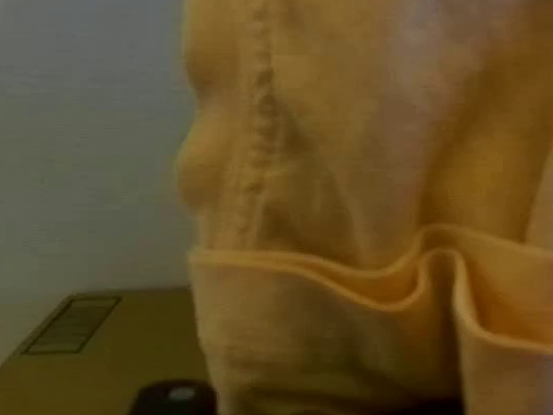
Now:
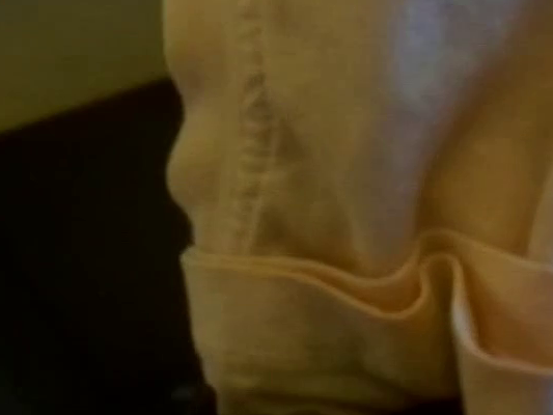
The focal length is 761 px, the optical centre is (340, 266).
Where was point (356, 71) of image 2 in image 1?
moved
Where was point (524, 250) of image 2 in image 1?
moved
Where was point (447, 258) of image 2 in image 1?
moved
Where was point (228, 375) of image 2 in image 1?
moved
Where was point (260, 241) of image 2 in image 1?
moved
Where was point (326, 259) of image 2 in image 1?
moved
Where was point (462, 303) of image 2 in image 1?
moved
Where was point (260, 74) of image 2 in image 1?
moved
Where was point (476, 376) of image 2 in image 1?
on the gripper
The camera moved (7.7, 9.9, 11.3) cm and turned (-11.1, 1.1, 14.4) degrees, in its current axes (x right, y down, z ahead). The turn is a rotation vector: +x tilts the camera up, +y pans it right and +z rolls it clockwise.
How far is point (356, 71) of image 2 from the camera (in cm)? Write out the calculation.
Same point in image 1: it moved, so can't triangulate
Estimated depth ≈ 10.7 cm
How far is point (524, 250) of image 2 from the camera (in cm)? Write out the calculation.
Same point in image 1: it moved, so can't triangulate
Estimated depth ≈ 11.2 cm
